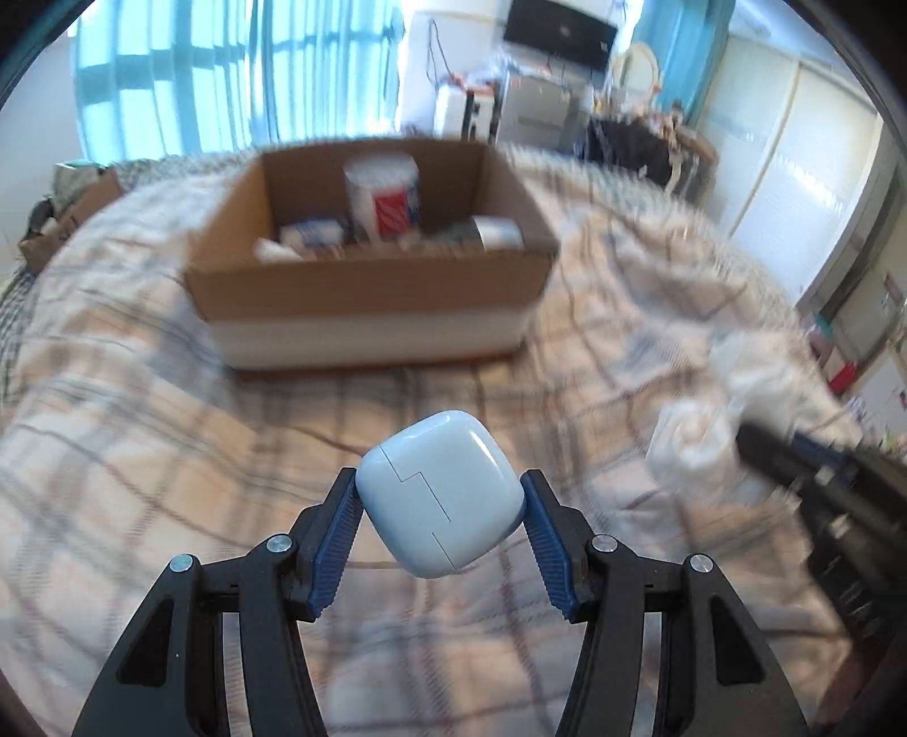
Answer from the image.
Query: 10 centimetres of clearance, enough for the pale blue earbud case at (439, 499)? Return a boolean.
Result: True
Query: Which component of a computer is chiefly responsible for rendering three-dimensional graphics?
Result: The graphics processing unit
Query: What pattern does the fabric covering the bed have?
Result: Plaid
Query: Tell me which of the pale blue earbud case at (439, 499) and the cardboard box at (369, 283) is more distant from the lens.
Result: The cardboard box lies farther out.
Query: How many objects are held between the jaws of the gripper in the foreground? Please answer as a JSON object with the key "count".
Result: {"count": 1}
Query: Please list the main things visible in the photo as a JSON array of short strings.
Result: ["gripper", "small glossy rounded case", "open cardboard box", "bedspread", "curtains", "wall-mounted screen", "second robotic gripper or arm", "crumpled white material"]
